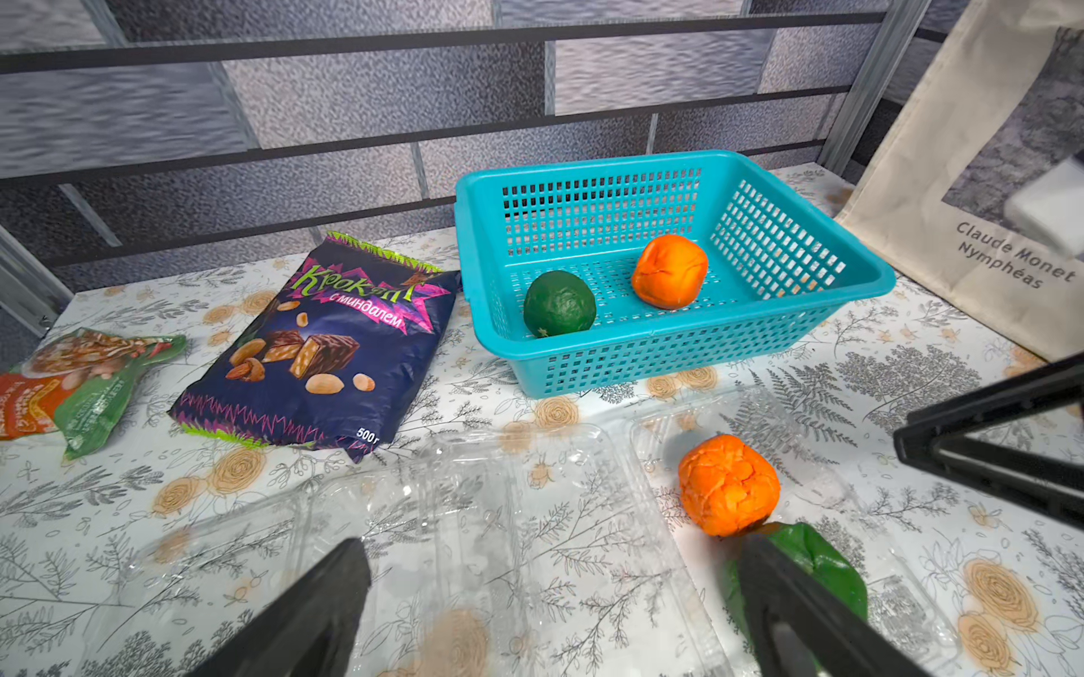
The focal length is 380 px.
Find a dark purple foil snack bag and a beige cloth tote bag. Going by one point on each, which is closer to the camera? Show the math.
Dark purple foil snack bag: pixel (328, 351), depth ≈ 31.1 cm
Beige cloth tote bag: pixel (903, 192), depth ≈ 48.2 cm
Compare the depths: 31.1 < 48.2
Answer: dark purple foil snack bag
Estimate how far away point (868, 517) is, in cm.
28.7
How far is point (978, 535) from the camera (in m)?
0.279
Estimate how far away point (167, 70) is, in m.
0.366
